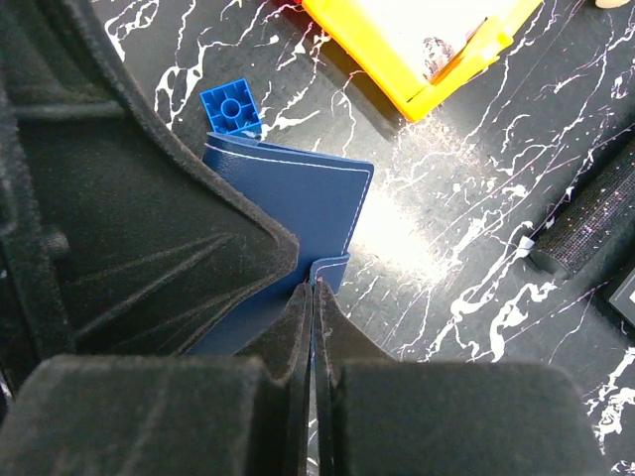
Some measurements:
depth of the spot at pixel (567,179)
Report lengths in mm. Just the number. 334
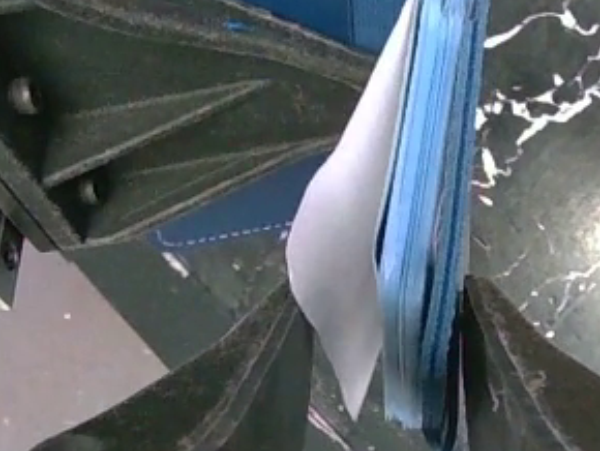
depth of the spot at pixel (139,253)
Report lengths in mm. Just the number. 480
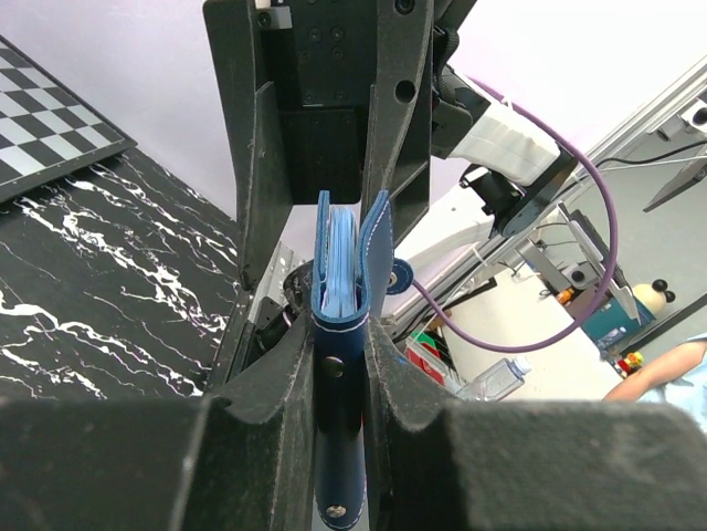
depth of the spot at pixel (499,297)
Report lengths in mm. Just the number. 2055
